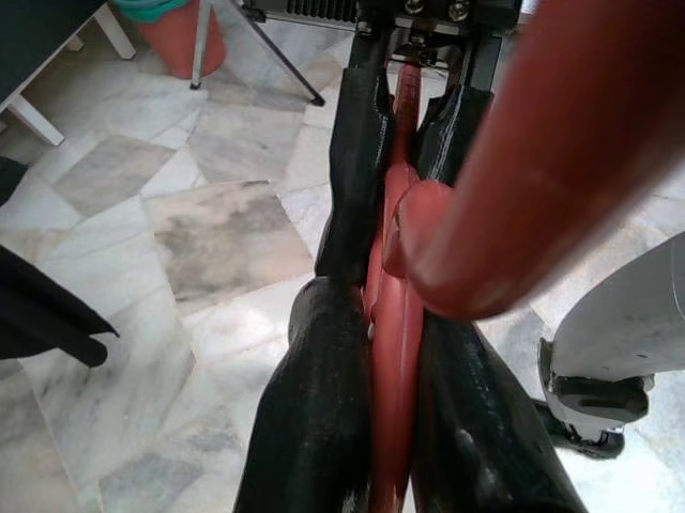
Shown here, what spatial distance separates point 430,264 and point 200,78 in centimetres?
137.7

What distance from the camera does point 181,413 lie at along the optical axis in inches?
33.12

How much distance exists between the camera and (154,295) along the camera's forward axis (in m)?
0.974

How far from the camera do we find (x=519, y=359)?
79.0 cm

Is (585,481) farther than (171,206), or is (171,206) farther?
(171,206)

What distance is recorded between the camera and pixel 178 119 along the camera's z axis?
1.238 m

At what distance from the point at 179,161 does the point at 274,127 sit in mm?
271

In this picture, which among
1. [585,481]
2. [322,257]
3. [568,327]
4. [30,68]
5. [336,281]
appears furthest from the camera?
[30,68]

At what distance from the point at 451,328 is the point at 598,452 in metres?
0.677

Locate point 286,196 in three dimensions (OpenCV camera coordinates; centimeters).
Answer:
(-14.4, -14.7, 103.8)

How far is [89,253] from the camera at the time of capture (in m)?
1.065

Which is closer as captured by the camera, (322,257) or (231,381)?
(322,257)

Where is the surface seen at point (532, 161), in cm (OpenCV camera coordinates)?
(2.4, -1.2, 5.6)

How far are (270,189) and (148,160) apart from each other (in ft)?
1.281

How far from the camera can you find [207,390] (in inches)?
33.54

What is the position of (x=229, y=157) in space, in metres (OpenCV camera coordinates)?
(-0.306, -0.261, 1.131)

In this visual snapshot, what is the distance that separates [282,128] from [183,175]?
28.6 cm

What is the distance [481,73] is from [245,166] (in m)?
1.057

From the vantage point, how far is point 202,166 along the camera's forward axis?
1.134 metres

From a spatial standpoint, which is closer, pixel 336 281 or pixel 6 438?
pixel 336 281

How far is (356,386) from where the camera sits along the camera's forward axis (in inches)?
2.41

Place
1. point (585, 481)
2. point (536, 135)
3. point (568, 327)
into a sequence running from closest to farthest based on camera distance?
point (536, 135) < point (568, 327) < point (585, 481)

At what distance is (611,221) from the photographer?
6.0 centimetres
